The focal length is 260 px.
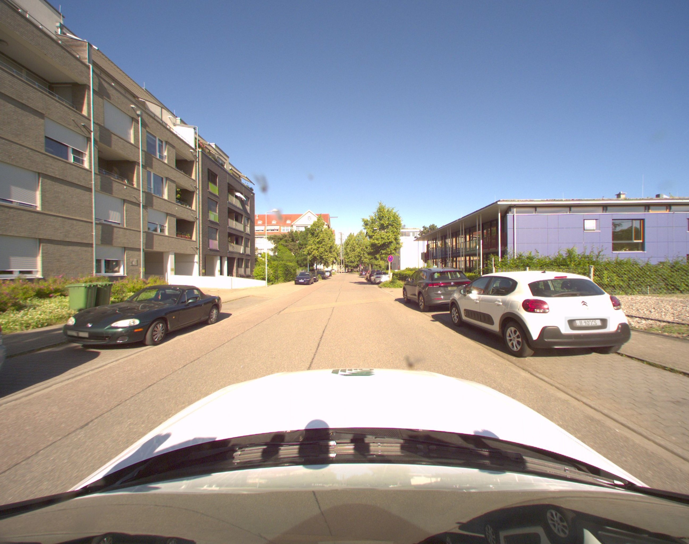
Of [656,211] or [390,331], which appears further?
[656,211]

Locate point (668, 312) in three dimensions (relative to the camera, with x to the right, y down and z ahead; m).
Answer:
(8.66, 1.13, 6.99)

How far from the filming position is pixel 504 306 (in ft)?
16.0

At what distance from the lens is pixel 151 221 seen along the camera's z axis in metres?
19.3

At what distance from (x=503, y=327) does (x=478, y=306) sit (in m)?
0.90

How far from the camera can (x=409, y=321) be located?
7808mm

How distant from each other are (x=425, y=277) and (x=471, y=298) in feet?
11.9

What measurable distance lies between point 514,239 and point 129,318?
25.0 m

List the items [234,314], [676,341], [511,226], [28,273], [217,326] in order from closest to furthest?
[676,341] < [217,326] < [234,314] < [28,273] < [511,226]

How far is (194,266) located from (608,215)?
3702 cm

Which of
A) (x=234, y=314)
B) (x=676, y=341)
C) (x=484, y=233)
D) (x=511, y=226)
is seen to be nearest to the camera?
(x=676, y=341)

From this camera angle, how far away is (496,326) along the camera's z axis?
520cm

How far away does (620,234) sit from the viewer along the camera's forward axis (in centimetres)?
2411

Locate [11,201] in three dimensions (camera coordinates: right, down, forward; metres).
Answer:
(-14.76, -2.97, 11.25)

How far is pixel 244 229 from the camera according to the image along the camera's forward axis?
35.2 m

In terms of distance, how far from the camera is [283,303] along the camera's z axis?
12703 millimetres

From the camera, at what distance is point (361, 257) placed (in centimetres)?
7993

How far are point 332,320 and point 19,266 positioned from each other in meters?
14.8

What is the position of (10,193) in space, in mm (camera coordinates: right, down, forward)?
(-14794, -3324, 11260)

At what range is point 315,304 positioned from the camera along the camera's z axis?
40.4 feet

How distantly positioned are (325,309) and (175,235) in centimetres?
1840

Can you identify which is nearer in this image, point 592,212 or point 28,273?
point 28,273

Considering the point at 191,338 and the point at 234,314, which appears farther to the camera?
the point at 234,314
